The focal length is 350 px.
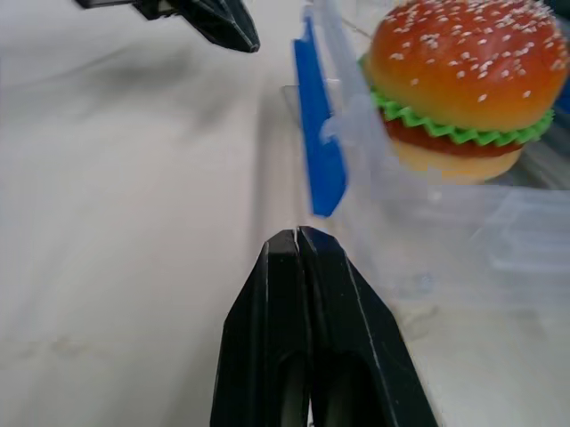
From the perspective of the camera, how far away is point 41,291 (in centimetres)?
16.3

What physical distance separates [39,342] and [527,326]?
21.5 cm

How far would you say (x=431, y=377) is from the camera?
0.465 ft

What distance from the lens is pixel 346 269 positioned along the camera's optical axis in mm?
72

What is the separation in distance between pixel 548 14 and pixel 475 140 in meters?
0.066

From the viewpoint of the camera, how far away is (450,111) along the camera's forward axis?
0.161m

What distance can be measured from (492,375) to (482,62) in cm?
13.3

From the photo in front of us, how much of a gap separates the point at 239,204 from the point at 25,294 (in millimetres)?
114

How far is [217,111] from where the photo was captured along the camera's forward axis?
27.3 centimetres

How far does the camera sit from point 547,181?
0.202m

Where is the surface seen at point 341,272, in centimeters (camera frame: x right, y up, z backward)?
(1.2, -1.2, -7.1)

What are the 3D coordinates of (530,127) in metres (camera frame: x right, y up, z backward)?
(0.123, 0.042, -0.172)

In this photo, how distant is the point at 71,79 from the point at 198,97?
110 mm

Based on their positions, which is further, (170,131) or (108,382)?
(170,131)

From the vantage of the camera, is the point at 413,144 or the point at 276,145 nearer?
the point at 413,144

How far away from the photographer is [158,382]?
0.137 metres

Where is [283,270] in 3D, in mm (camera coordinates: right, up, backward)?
(1, -12, -72)

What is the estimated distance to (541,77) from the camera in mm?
155

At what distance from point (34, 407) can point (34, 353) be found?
2.2cm

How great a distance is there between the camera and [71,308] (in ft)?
0.517

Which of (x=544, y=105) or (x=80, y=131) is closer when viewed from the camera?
(x=544, y=105)
